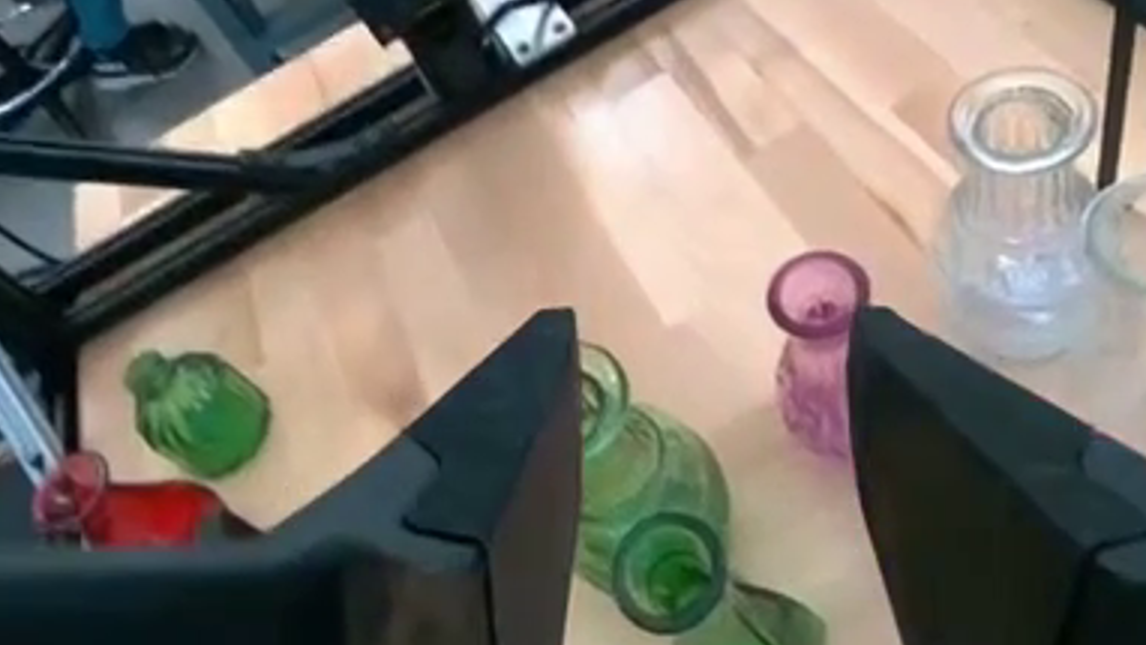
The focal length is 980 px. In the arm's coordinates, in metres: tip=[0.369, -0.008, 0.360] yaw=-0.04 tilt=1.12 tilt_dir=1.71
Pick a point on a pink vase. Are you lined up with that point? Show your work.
Pink vase: at (814, 349)
Spot straight below the gripper: below the picture
Error right in the picture ~ -0.010 m
Error up in the picture ~ 0.148 m
Picture right, in the arm's axes = (cos(yaw), sin(yaw)) = (cos(-0.04), sin(-0.04)) = (0.999, -0.040)
Picture up, in the arm's axes = (-sin(yaw), cos(yaw)) = (0.040, 0.999)
Move = error right * picture right + error up * picture up = -0.010 * (0.999, -0.040) + 0.148 * (0.040, 0.999) = (-0.004, 0.148) m
Goal = tip + move = (0.369, -0.008) + (-0.004, 0.148) = (0.365, 0.140) m
Length of the move = sqrt((-0.004)**2 + 0.148**2) = 0.148 m
Lined up (within 0.02 m)? 0.148 >= 0.02, so no
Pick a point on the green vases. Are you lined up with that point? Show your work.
Green vases: at (640, 469)
Spot straight below the gripper: below the picture
Error right in the picture ~ -0.075 m
Error up in the picture ~ 0.100 m
Picture right, in the arm's axes = (cos(yaw), sin(yaw)) = (cos(-0.04), sin(-0.04)) = (0.999, -0.040)
Picture up, in the arm's axes = (-sin(yaw), cos(yaw)) = (0.040, 0.999)
Move = error right * picture right + error up * picture up = -0.075 * (0.999, -0.040) + 0.100 * (0.040, 0.999) = (-0.071, 0.103) m
Goal = tip + move = (0.369, -0.008) + (-0.071, 0.103) = (0.298, 0.095) m
Length of the move = sqrt((-0.071)**2 + 0.103**2) = 0.125 m
Lined up (within 0.02 m)? 0.125 >= 0.02, so no
